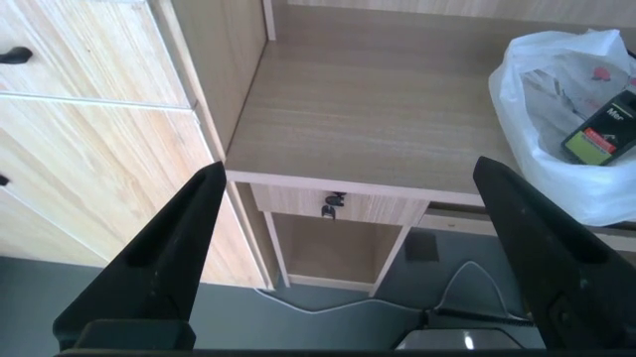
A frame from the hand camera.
Query: which is deeper the surface at <347, 151> or the surface at <302, 314>
Reply in plain English.
Result: Probably the surface at <302, 314>.
Query: Is the surface at <92, 129> more in the foreground than the surface at <249, 317>? (yes/no)
Result: yes
Query: Could you tell me how far apart the surface at <252, 96> and the surface at <92, 129> really are? (in cm) Reply in plain English.
Result: I get 24.2 cm.
Query: Taking 30 cm as the threshold, is the surface at <252, 96> beyond it from the camera? (yes/no)
Result: yes
